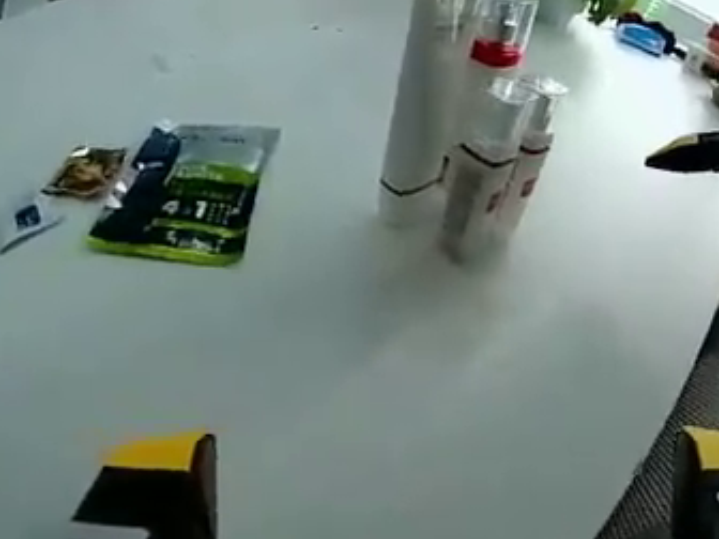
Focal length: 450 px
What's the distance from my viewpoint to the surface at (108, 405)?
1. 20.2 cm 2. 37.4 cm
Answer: 1. 20.2 cm
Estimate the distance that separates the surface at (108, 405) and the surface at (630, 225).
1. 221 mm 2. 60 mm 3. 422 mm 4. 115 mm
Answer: 3. 422 mm
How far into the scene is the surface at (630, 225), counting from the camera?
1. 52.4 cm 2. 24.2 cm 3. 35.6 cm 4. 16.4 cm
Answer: 3. 35.6 cm
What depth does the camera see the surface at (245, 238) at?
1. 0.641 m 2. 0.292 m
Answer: 2. 0.292 m
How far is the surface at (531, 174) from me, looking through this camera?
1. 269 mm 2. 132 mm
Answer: 1. 269 mm
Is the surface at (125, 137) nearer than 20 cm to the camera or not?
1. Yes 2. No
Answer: 2. No
